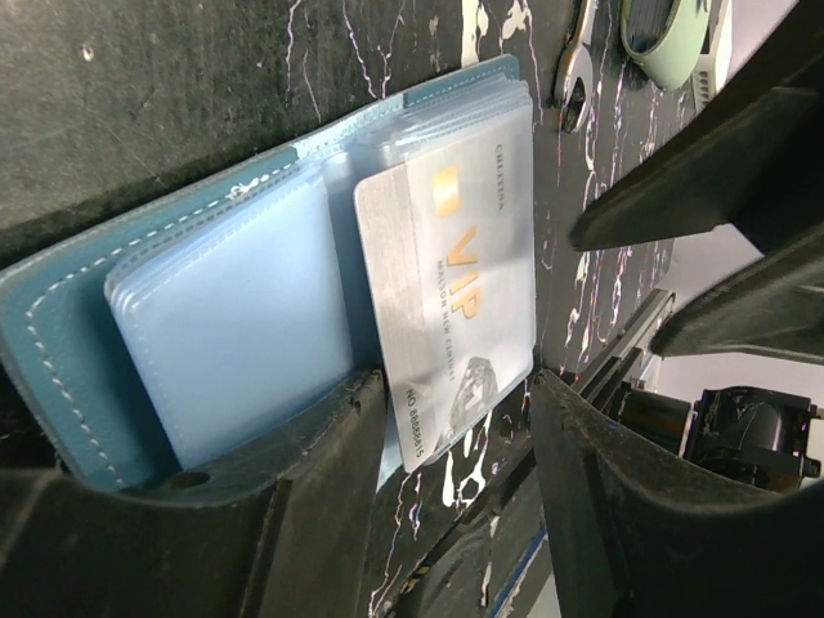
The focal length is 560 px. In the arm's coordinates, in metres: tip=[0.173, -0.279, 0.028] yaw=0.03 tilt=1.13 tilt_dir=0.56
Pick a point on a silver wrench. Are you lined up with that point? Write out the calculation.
Silver wrench: pixel (573, 93)
Spot straight below the gripper: (435, 375)
Offset right in the picture: about 0.143 m
Offset up in the picture: about 0.069 m
Picture right, in the arm's axes = (cos(yaw), sin(yaw)) = (cos(0.03), sin(0.03)) = (1.000, 0.030)
Picture up, in the arm's axes = (-sin(yaw), cos(yaw)) = (-0.030, 1.000)
Move = offset right * picture right + offset up * picture up = 0.143 * (1.000, 0.030) + 0.069 * (-0.030, 1.000) = (0.141, 0.073) m
New position = tip + move = (0.173, -0.279) + (0.141, 0.073) = (0.314, -0.206) m
Distance to move = sqrt(0.141^2 + 0.073^2) = 0.159 m
Lined up (within 0.02 m)? 0.159 >= 0.02, so no
